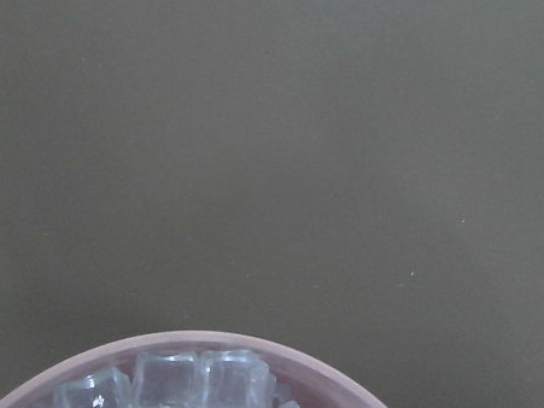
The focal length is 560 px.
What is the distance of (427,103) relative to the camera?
12.73 inches

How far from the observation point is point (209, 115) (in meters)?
0.314

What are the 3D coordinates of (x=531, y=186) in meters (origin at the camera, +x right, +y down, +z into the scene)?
(0.146, -0.010, 0.316)

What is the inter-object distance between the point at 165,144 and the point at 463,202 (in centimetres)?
16.8

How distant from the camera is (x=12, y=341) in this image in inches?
11.13

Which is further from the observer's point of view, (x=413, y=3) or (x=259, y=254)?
(x=413, y=3)

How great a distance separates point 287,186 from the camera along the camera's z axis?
30.8cm

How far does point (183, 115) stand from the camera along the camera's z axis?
12.33 inches

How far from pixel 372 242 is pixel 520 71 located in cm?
13.7

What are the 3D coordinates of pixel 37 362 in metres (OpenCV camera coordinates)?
(-0.118, 0.080, 0.282)

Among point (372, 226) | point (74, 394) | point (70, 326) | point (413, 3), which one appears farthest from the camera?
point (413, 3)

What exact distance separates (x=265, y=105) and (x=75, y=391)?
0.592ft

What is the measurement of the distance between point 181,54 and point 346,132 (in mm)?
104

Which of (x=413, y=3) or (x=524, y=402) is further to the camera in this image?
(x=413, y=3)

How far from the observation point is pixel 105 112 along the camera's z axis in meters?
0.311

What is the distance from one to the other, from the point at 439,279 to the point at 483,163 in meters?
0.071

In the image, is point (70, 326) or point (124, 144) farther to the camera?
point (124, 144)

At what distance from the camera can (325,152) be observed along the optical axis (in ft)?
1.028

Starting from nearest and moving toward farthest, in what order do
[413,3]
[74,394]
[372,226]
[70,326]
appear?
[74,394] < [70,326] < [372,226] < [413,3]

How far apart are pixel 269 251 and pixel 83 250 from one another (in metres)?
0.098

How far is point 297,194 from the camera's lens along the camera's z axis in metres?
0.307

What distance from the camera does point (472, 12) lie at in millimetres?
337

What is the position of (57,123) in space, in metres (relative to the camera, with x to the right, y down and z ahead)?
(-0.118, -0.044, 0.308)
